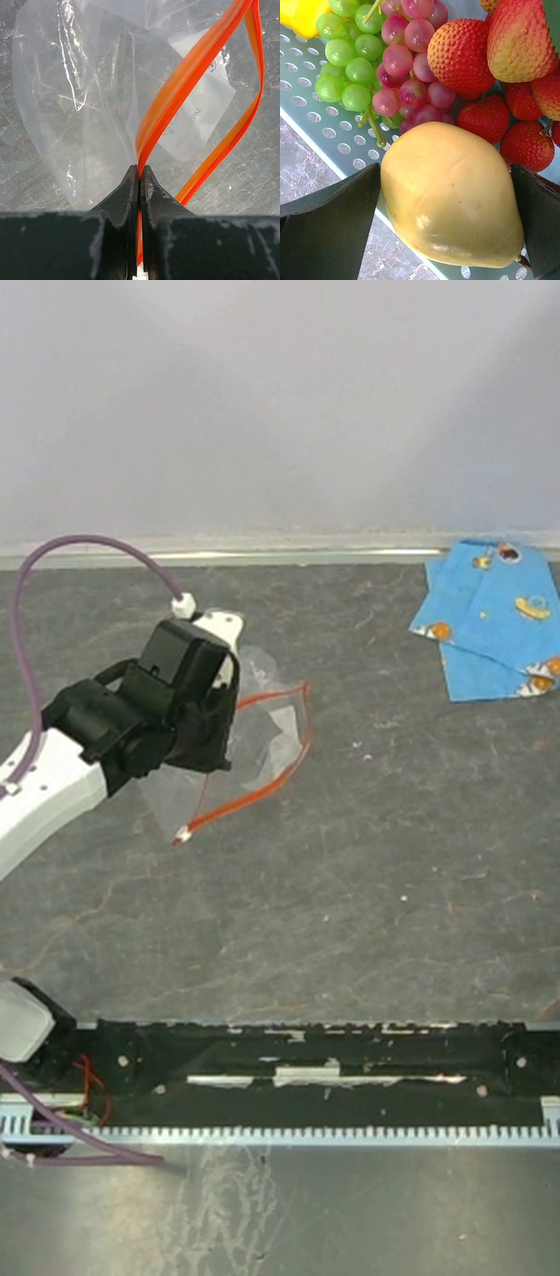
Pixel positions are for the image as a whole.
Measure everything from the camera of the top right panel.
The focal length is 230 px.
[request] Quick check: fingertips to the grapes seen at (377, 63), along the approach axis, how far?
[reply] 0.057 metres forward.
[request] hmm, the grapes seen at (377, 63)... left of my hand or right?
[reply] Left, no doubt.
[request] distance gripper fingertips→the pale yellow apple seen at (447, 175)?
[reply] My estimate: 0.047 metres.
